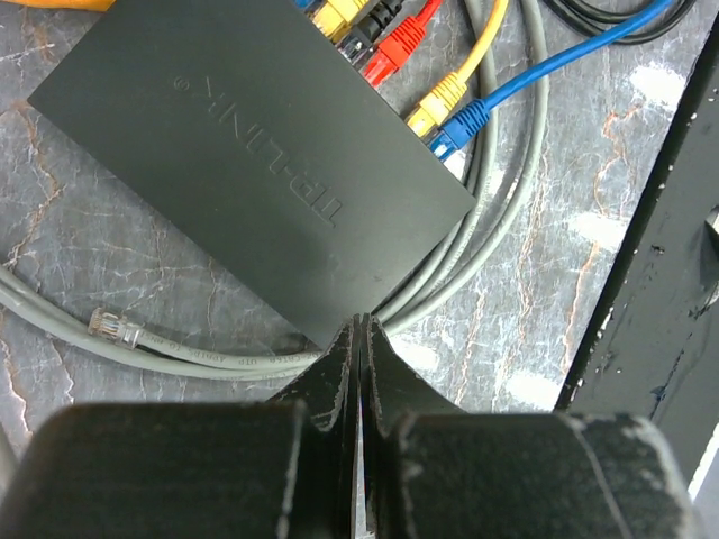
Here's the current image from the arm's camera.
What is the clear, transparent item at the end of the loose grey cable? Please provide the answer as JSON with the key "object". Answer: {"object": "network cable connector"}
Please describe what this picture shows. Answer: A robot's gripper is positioned over a marbled grey surface that holds a dark TP-Link network device with several coloured cables plugged into it and grey cabling around it.
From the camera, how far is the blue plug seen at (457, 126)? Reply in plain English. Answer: Roughly 202 millimetres.
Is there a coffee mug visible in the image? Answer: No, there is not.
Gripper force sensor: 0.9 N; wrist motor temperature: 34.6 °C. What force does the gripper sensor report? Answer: 0.9 N
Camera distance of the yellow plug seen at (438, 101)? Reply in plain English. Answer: Approximately 198 millimetres.
